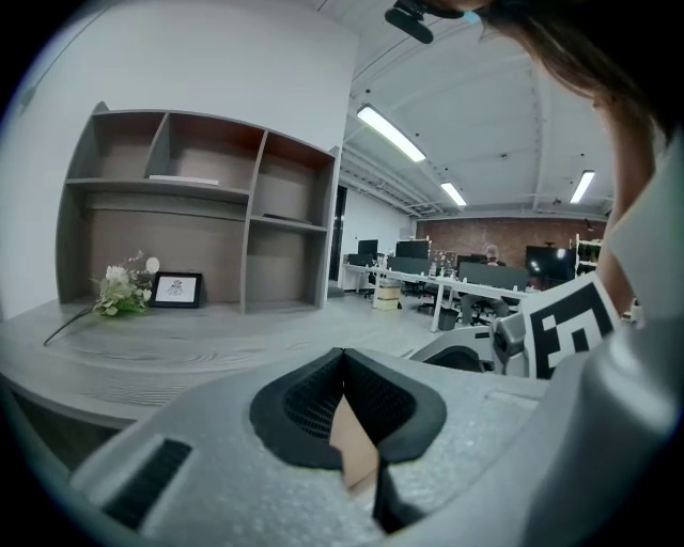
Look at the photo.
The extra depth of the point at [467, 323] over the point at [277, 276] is 1.49 m.
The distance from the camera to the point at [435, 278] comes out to 2.11 m.
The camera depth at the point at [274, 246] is 0.56 m.
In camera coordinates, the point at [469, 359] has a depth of 0.12 m.
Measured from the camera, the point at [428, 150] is 2.23 m away.
